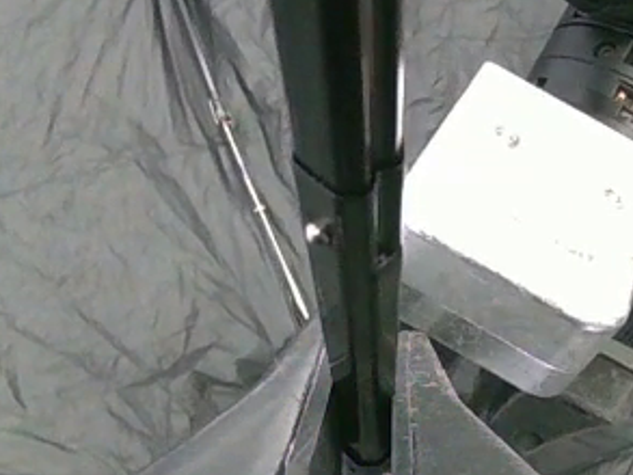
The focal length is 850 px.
What's the as-the-crow-flies distance from the surface at (443, 417) to the surface at (331, 227), in centimeters? Round it.
3 cm
which of the surface at (368, 199) and the surface at (443, 417) does the camera see from farther away
the surface at (443, 417)
Range to the surface at (61, 389), in centimeters? Round it.
41 cm
dist the surface at (575, 175) to the surface at (340, 98), in centimeters? Round it.
8 cm
From this vantage point, how far off is the surface at (340, 98), in centimeters? Round it.
6 cm
Please estimate how far the surface at (63, 175) lies from the surface at (368, 199). I need it in centimeters. Round it.
42 cm
am i right that the surface at (331, 227) is further from camera than the surface at (575, 175)
(yes/no)
no
In this photo, does the surface at (63, 175) lie less than 70 cm from the point the shot was taken from? (yes/no)
yes
